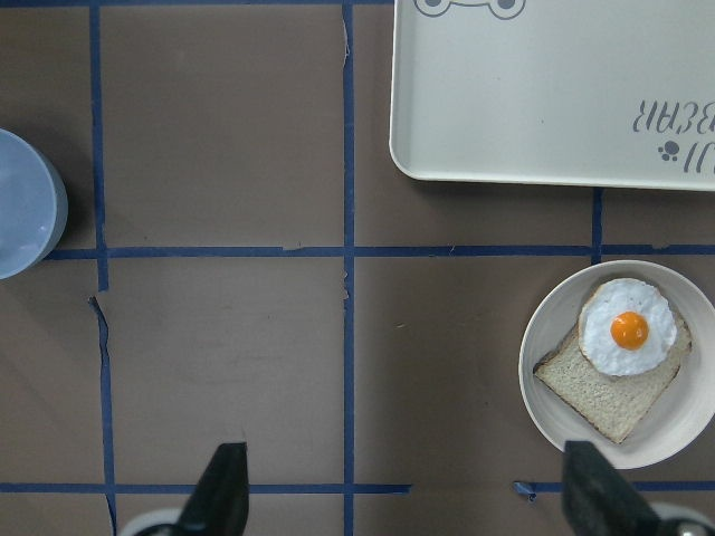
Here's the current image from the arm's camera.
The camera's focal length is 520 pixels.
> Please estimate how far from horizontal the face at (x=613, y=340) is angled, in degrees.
13
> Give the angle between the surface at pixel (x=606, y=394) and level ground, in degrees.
2
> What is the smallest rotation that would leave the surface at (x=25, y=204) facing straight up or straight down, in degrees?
2
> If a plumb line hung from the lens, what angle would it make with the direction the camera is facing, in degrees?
4
